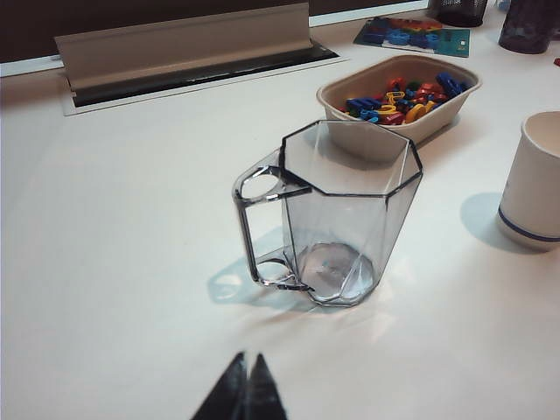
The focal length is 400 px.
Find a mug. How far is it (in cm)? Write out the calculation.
Location: (348, 175)
Endpoints: (284, 289), (352, 121)
Size in the image = sqrt((352 - 284)^2 + (289 - 121)^2) = 181 px
Actual size: about 11.5 cm
Distance from the camera = focal length * actual size / size in the image = 400 * 11.5 / 181 = 25.4 cm
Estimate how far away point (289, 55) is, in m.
0.61
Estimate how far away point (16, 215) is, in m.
0.33
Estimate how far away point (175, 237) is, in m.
0.32
